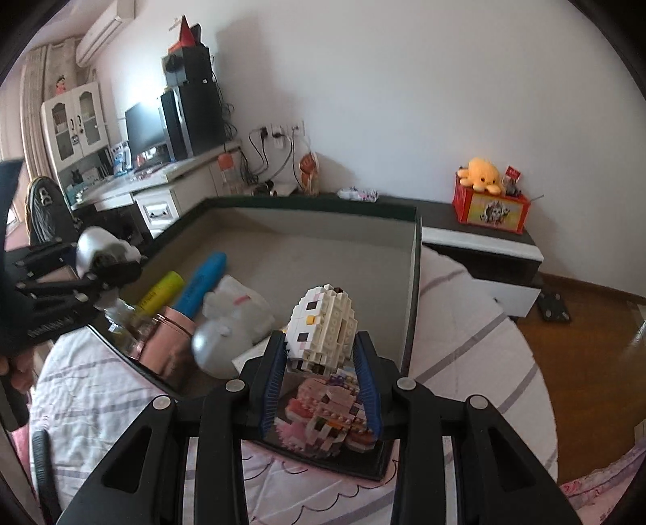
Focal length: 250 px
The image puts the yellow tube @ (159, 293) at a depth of 9 inches.
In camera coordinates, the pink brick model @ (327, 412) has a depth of 4 inches.
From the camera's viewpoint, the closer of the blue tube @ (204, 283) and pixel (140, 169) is the blue tube @ (204, 283).
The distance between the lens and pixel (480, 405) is 2 inches.
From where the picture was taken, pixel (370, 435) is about 4 inches away.
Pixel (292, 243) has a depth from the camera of 11 inches.
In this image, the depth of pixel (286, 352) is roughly 4 inches.
